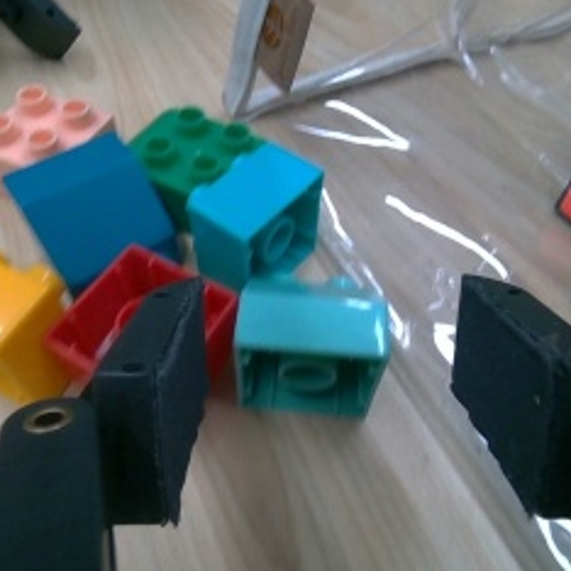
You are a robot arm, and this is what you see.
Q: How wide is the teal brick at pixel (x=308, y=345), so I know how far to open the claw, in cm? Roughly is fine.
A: 3
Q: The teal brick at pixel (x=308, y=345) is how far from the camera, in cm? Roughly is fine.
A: 11
